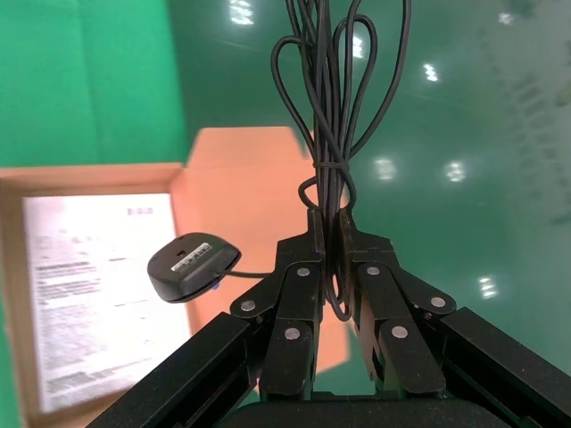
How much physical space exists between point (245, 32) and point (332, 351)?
51.9cm

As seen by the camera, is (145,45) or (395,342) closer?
(395,342)

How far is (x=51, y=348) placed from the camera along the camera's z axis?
38.5cm

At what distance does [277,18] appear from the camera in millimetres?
709

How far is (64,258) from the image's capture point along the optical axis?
16.21 inches

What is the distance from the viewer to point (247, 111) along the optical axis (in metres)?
0.61

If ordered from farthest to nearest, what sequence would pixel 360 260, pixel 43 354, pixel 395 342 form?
pixel 43 354
pixel 360 260
pixel 395 342

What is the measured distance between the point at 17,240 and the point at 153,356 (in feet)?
0.60

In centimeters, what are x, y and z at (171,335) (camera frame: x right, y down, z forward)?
(-13.0, 14.0, 45.2)

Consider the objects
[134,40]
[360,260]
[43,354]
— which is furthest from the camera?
[134,40]

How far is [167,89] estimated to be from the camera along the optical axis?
0.54 meters

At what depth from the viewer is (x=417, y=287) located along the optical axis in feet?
0.35

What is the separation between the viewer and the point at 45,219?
1.349 feet

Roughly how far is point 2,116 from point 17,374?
0.26 m

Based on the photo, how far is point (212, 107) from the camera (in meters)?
0.57

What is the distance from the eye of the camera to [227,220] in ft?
1.50

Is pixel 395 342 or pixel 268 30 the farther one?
pixel 268 30

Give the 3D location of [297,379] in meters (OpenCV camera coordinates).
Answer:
(0.002, 0.033, 0.076)

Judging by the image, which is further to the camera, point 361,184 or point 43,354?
point 361,184

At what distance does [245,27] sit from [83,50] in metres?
0.27

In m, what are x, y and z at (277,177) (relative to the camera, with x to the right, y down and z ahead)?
(-0.009, -0.047, 0.508)

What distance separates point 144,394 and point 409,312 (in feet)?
0.20

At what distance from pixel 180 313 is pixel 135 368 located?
0.07 meters
